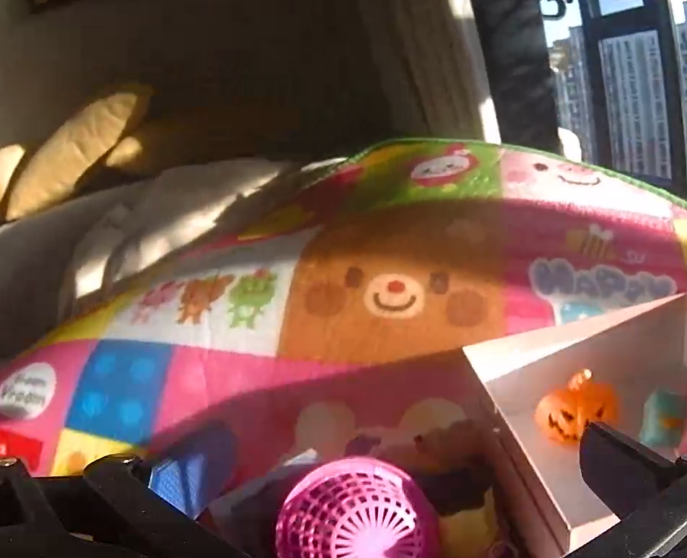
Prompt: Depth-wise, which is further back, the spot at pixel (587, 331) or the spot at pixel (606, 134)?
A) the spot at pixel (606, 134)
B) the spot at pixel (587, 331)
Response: A)

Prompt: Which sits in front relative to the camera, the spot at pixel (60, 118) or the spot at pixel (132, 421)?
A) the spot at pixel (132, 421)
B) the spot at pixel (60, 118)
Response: A)

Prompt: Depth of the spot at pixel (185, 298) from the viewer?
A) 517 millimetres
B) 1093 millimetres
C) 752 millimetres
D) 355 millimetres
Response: A)

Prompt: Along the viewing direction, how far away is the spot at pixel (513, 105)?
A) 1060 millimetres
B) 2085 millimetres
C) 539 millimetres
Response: A)

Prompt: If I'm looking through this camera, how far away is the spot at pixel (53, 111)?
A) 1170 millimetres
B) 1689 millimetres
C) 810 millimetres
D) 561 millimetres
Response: A)

